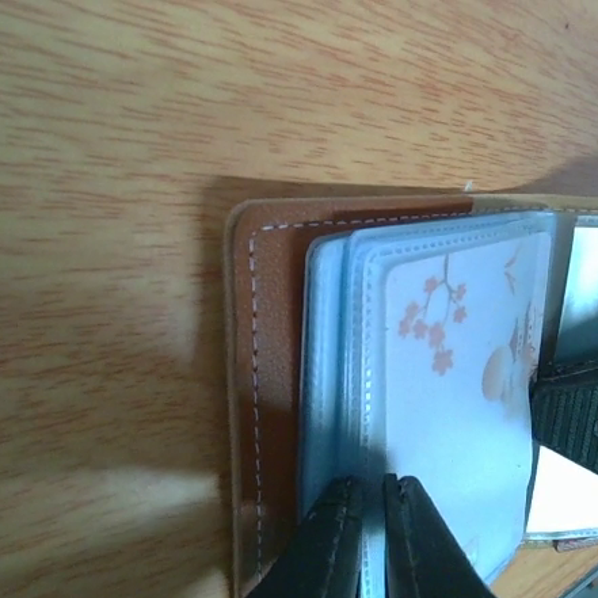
Q1. vertical offset, wrist-cam image, gripper line to the brown card holder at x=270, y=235
Report lengths in inches.
A1. up: 1.9 in

Q2. teleop check: sideways distance from claw to the brown card holder? Report lengths in inches.
A2. left: 0.6 in

Q3. What is the distance between the camera and the brown card holder? Report lengths in inches.
A3. 3.1 in

